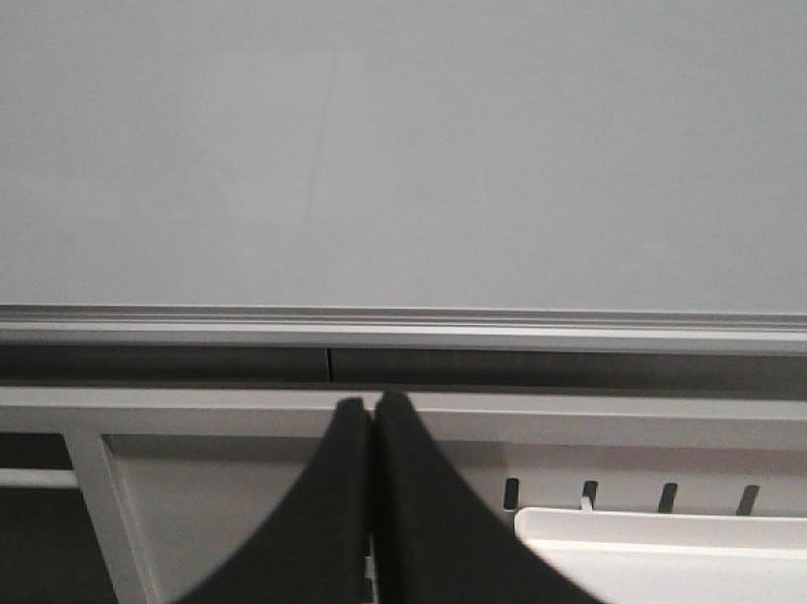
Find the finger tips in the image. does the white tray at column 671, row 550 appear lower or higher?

Lower

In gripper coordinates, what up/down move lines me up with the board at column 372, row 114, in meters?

0.034 meters up

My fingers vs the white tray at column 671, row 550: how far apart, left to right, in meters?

0.156 meters right

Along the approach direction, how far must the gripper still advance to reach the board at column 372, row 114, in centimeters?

16.7 centimeters

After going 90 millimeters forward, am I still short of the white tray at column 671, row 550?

Yes

